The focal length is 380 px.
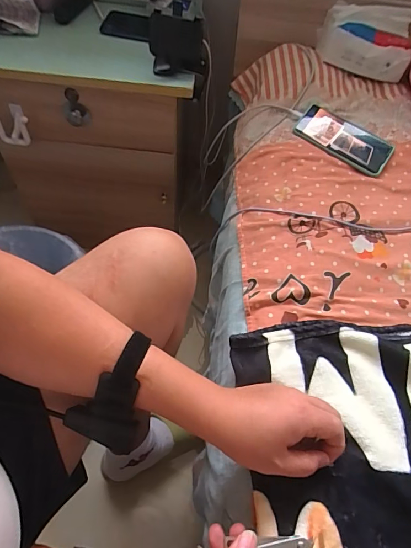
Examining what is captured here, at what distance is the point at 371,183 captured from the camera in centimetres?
61.4

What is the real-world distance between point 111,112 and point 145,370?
51.9cm

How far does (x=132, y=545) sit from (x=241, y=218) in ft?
2.05

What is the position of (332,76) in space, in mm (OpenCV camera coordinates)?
(238, -364, 712)

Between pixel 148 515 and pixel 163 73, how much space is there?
2.636 feet

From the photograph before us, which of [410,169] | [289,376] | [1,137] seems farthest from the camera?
[1,137]

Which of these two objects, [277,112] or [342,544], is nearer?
[342,544]

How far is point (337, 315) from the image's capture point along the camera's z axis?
0.48 meters

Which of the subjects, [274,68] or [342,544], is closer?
[342,544]

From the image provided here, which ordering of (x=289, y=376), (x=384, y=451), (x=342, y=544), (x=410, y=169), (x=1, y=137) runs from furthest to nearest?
1. (x=1, y=137)
2. (x=410, y=169)
3. (x=289, y=376)
4. (x=384, y=451)
5. (x=342, y=544)

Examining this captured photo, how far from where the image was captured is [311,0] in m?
0.76

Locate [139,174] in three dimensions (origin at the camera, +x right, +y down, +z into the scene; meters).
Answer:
(-0.133, -0.203, 0.804)

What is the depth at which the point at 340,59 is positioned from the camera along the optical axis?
0.71m

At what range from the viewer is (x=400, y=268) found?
1.725 feet

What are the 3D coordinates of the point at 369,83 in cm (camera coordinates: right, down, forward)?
(31.7, -36.3, 73.2)

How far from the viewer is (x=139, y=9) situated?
0.77m

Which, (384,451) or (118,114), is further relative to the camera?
(118,114)

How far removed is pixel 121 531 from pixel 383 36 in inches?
40.77

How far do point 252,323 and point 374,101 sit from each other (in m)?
0.51

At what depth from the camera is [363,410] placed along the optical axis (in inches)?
14.76

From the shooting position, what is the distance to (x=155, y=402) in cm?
34.1

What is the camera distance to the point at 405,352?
401 mm

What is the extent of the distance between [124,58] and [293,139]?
322 mm
